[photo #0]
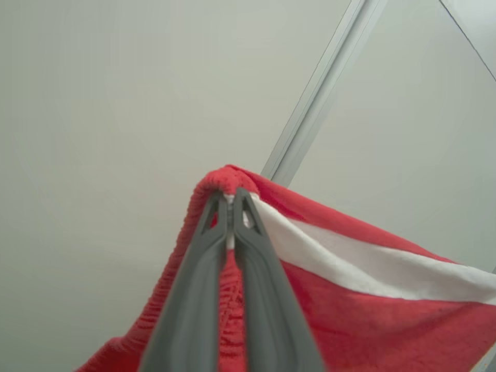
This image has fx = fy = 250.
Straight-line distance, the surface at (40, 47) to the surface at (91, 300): 383 mm.
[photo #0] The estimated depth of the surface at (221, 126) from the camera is 424 mm.
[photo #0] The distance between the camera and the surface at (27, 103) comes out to 310 mm.
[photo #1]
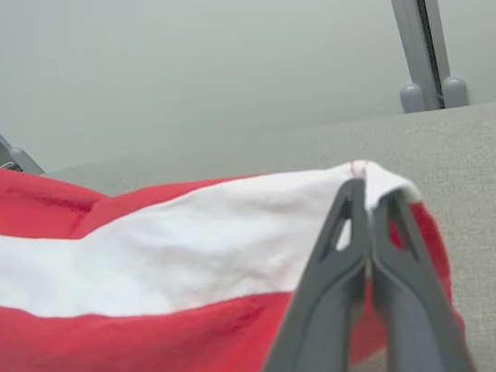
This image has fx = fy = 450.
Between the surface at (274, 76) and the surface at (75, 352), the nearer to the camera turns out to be the surface at (75, 352).
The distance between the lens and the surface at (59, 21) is 904 mm.
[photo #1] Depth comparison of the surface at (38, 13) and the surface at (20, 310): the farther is the surface at (38, 13).
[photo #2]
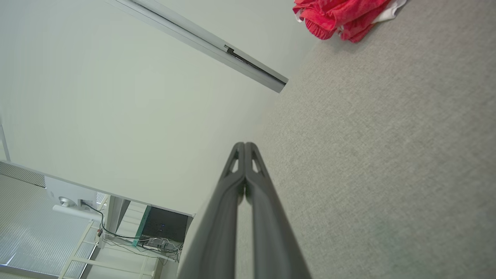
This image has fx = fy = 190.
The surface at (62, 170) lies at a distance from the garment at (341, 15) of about 1382 mm.
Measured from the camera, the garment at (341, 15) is 209 mm away.
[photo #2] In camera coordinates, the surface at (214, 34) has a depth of 614 mm.
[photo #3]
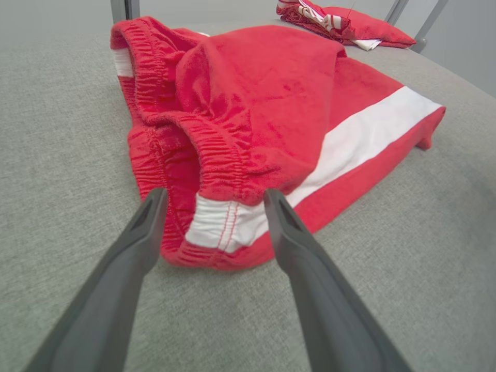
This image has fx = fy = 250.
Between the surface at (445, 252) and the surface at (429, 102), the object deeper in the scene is the surface at (429, 102).
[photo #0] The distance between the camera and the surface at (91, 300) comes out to 403 mm.
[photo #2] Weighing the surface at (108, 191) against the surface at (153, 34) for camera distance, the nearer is the surface at (153, 34).
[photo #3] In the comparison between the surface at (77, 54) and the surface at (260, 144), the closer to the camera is the surface at (260, 144).
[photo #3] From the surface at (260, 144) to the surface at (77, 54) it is 235 mm.
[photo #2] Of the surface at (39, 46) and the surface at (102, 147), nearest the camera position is the surface at (39, 46).
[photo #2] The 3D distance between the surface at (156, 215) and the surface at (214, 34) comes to 2099 mm.
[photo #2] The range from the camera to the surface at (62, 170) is 989 mm.
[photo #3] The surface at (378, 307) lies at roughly 151 mm from the camera.
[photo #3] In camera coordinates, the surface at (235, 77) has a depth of 153 mm.
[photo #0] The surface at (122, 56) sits 341 mm from the camera.
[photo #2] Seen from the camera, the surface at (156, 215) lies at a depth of 2085 mm.
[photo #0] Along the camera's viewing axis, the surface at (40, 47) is 300 mm out.
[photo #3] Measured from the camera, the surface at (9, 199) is 126 mm away.
